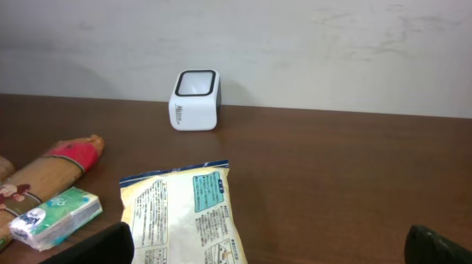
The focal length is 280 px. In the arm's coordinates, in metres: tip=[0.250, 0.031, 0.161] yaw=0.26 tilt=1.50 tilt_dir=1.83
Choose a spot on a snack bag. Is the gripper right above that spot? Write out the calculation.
Snack bag: at (188, 258)
Going straight down, the gripper lands: below the image
Gap right in the image ~ -0.075 m
Gap up in the image ~ 0.103 m
Image right, in the arm's axes = (cos(yaw), sin(yaw)) = (cos(0.26), sin(0.26)) = (0.966, 0.257)
Image up, in the arm's axes = (-sin(yaw), cos(yaw)) = (-0.257, 0.966)
Move = gap right * image right + gap up * image up = -0.075 * (0.966, 0.257) + 0.103 * (-0.257, 0.966) = (-0.099, 0.080) m
New position = tip + move = (0.250, 0.031) + (-0.099, 0.080) = (0.151, 0.111) m
Length of the move = sqrt((-0.099)**2 + 0.080**2) = 0.127 m
Lined up (within 0.02 m)? 0.127 >= 0.02, so no
